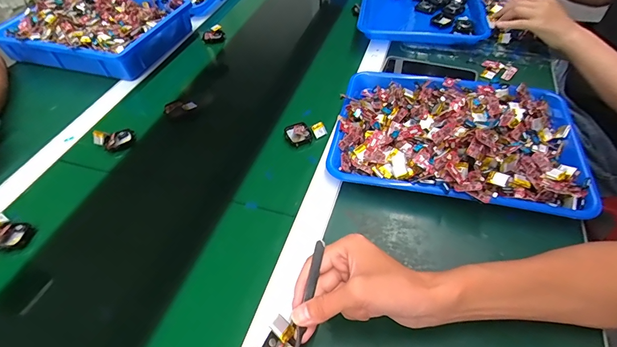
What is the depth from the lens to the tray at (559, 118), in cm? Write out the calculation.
Opposite edges: (328, 152), (599, 195)
Actual span across the view ~ 39.9 cm
Span in the image = sqrt((599 - 328)**2 + (195 - 152)**2) = 274 px
Focal length ~ 350 px
Distance from the camera = focal length * actual span / span in the image = 350 * 39.9 / 274 = 51.0 cm
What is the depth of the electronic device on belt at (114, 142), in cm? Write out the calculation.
Opposite edges: (93, 141), (136, 139)
Actual span across the view ~ 7.0 cm
Span in the image = sqrt((136 - 93)**2 + (141 - 139)**2) = 43 px
Distance from the camera = focal length * actual span / span in the image = 350 * 7.0 / 43 = 57.0 cm
